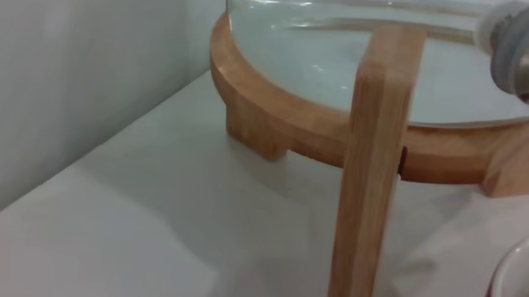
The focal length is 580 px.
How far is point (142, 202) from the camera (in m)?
0.310
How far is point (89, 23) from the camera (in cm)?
31.5
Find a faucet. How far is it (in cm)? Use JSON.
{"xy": [514, 47], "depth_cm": 16.7}
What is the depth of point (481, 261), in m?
0.276
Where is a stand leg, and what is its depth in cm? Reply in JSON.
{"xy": [365, 191], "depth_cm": 16.3}
